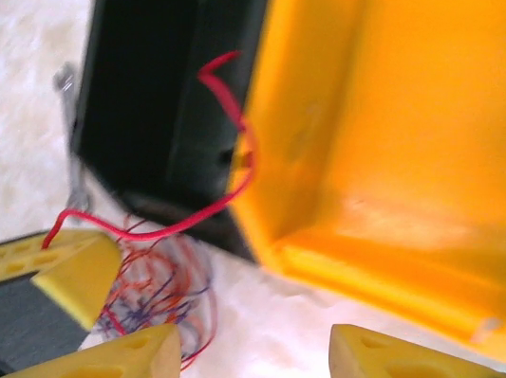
Query: If the camera swivels sideways, in which direction, left or right, is the yellow bin located at (x=401, y=105) lost before it is ever centred?
Result: left
Query: If I flick the yellow bin located at (x=401, y=105) sideways toward whichever left-or-right border of the image is closest, does it go right or left?
Result: right
